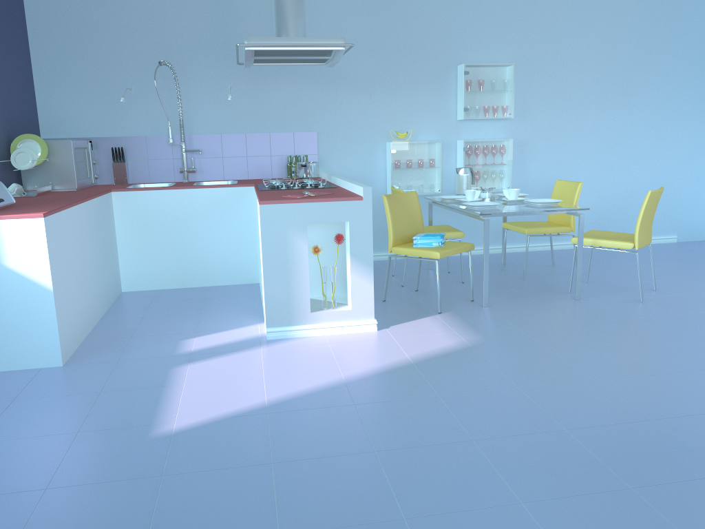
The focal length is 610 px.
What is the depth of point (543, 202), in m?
4.14
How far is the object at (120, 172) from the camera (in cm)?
481.3
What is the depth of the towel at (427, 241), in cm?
392.4
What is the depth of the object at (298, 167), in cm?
492.6
